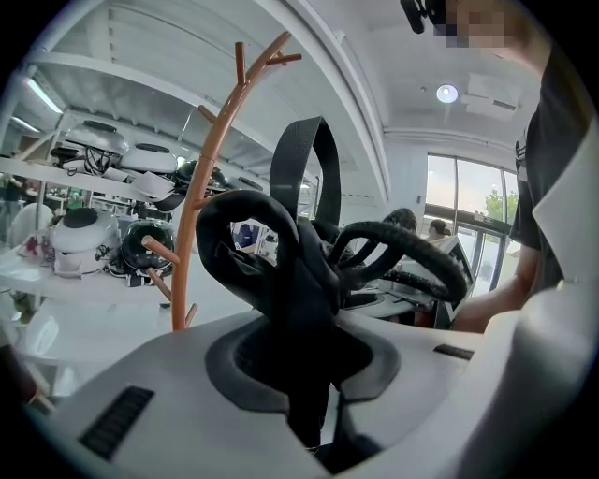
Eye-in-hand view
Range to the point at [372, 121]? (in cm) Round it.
140 centimeters
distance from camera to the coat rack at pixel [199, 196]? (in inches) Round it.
9 inches
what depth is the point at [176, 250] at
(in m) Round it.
0.23 meters
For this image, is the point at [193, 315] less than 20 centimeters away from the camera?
no
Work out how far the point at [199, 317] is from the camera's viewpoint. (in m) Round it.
0.88 meters
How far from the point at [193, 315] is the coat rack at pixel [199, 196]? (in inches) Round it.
13 inches
